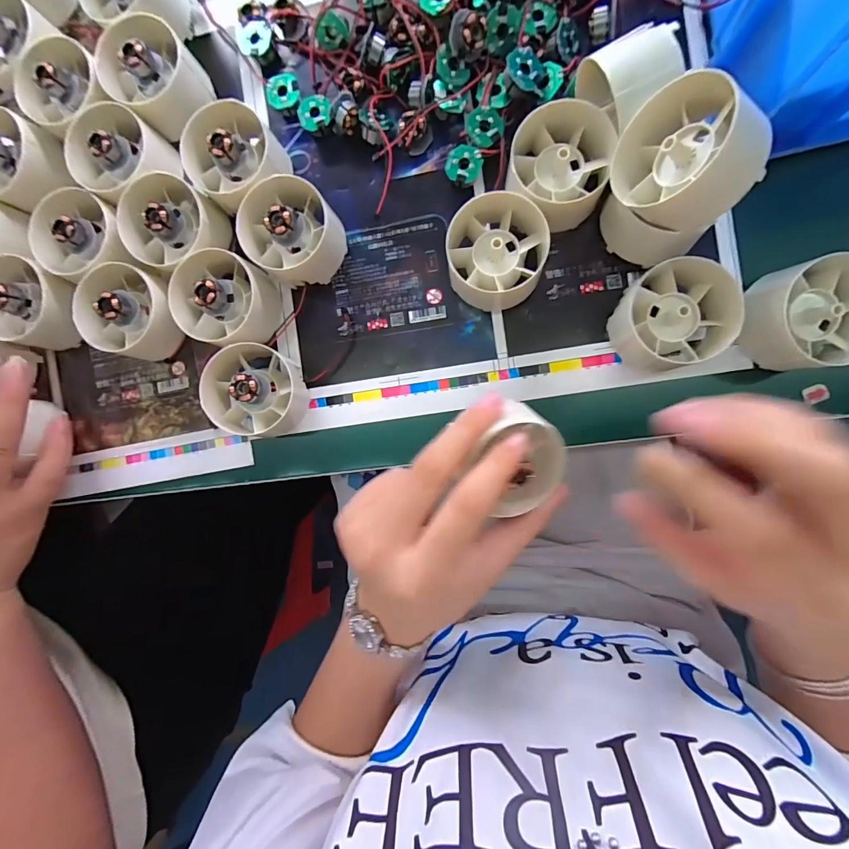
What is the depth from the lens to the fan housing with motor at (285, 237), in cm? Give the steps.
Edges: (291, 174), (291, 286)
Actual span across the view ≈ 6.5 cm
Apparent span = 286 - 174 = 112 px
Focal length ≈ 420 px
Depth = focal length * actual span / apparent span = 420 * 6.5 / 112 = 24.4 cm
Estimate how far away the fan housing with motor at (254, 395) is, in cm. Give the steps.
Edges: (198, 392), (309, 392)
Actual span across the view ≈ 6.5 cm
Apparent span = 309 - 198 = 111 px
Depth = focal length * actual span / apparent span = 420 * 6.5 / 111 = 24.6 cm
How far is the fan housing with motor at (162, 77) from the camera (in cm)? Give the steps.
Edges: (105, 27), (199, 108)
Actual span across the view ≈ 7.4 cm
Apparent span = sqrt((199 - 105)^2 + (108 - 27)^2) = 124 px
Depth = focal length * actual span / apparent span = 420 * 7.4 / 124 = 25.1 cm
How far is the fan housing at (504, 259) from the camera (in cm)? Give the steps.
Edges: (498, 190), (498, 312)
Actual span across the view ≈ 6.8 cm
Apparent span = 312 - 190 = 122 px
Depth = focal length * actual span / apparent span = 420 * 6.8 / 122 = 23.4 cm
